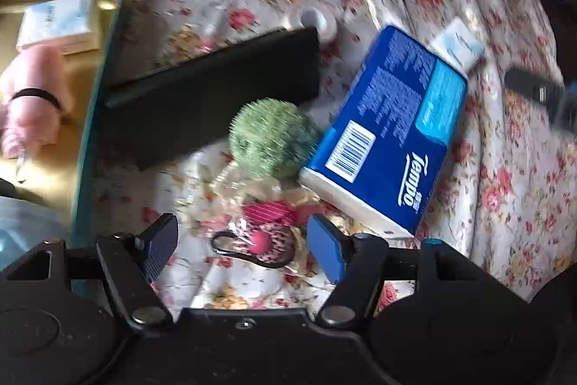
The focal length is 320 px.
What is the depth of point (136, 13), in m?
0.27
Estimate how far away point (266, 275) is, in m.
0.21
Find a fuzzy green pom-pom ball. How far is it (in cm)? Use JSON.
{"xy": [274, 137], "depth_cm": 21.1}
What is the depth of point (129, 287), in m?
0.07
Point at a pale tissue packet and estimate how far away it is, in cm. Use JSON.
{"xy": [66, 22], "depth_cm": 23.2}
